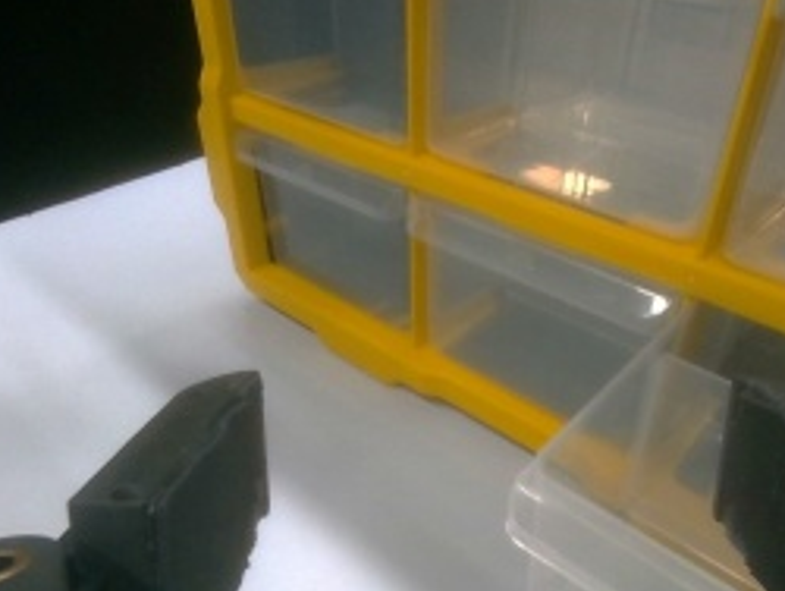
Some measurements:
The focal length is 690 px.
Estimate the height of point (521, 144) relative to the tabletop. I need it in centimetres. 13.4
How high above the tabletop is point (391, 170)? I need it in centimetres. 11.1
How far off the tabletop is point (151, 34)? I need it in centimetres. 9.4
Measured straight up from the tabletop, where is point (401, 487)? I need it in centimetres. 0.0
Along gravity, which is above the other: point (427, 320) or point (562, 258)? point (562, 258)
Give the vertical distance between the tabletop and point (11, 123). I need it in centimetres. 5.5
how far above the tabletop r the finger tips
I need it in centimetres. 15.0
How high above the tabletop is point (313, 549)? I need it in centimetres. 0.0
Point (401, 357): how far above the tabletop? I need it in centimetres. 2.3
